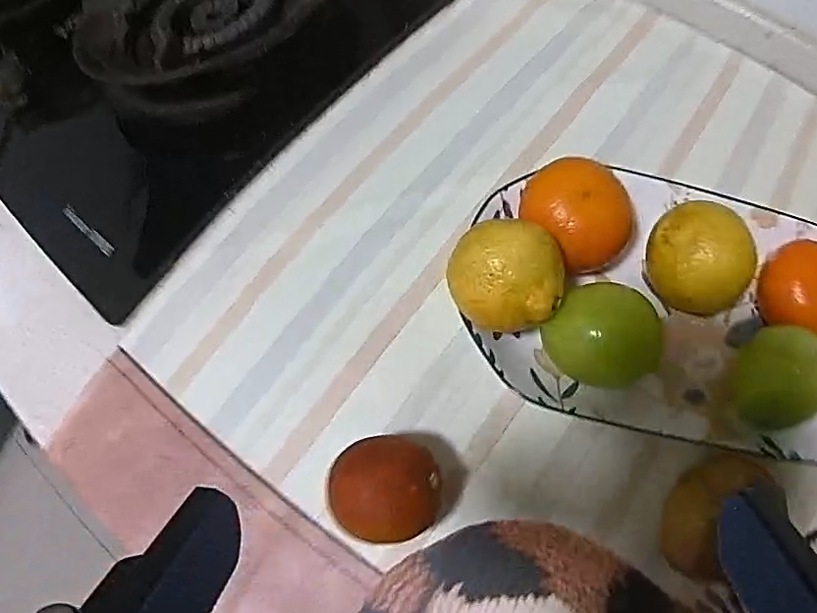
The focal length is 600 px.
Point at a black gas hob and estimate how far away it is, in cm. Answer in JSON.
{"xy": [114, 189], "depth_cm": 38.4}
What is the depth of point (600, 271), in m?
0.35
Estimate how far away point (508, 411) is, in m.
0.33
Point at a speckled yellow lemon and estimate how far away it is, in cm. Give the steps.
Location: (507, 264)
Opposite edges: (447, 276), (565, 276)
Span in pixels = 565 - 447 = 118 px
Real span ≈ 5.6 cm
Depth = focal length × real span / span in pixels = 600 × 5.6 / 118 = 28.5 cm
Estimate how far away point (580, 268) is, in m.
0.32
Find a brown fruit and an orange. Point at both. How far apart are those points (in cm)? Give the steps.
Brown fruit: at (386, 481), depth ≈ 26.0 cm
Orange: at (571, 197), depth ≈ 31.0 cm
Difference in the image plane ≈ 16.3 cm
Depth difference = 31.0 - 26.0 = 5.0 cm
Total distance = √(difference in the image plane² + depth difference²) = √(16.3² + 5.0²) = 17.0 cm
